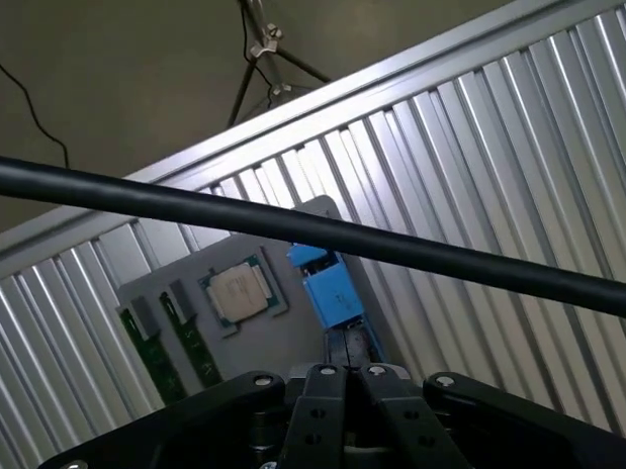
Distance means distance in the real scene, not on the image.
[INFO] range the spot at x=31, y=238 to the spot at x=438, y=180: 35.8 cm
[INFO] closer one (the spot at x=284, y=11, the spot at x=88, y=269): The spot at x=88, y=269
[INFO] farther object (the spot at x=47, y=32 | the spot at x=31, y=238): The spot at x=47, y=32
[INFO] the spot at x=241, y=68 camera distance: 116.5 cm
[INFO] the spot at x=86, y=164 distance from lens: 119.2 cm
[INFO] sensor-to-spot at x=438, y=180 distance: 33.4 cm
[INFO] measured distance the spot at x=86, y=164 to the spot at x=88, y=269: 100.1 cm
